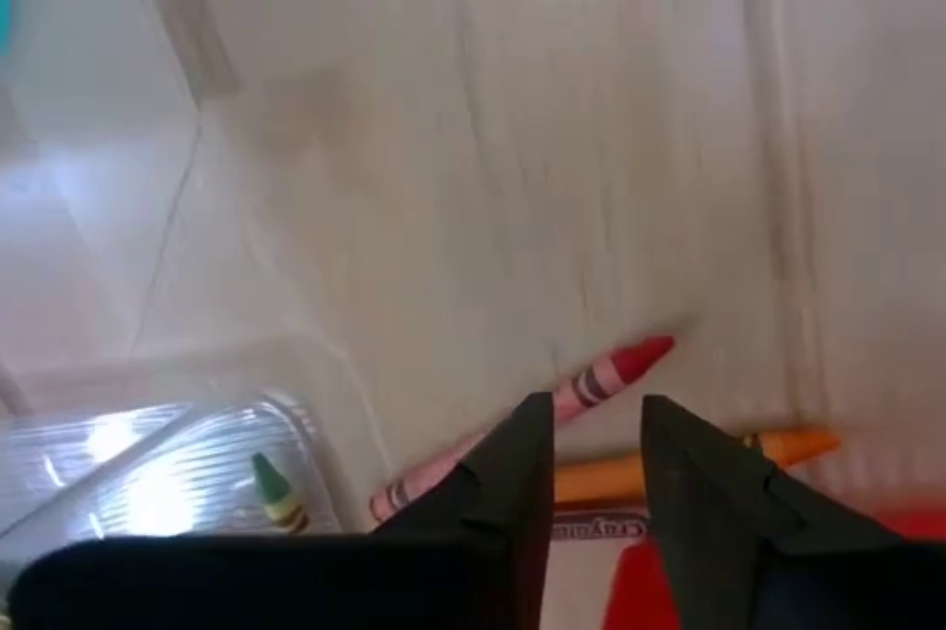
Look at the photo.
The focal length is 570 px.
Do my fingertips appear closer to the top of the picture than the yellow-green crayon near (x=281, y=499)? yes
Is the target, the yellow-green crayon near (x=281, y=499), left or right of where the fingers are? left
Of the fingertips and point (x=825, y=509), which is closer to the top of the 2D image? the fingertips
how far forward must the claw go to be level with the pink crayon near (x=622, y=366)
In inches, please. 0.9 inches
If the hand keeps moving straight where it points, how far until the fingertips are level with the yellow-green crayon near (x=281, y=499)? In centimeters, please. 3.2 centimeters
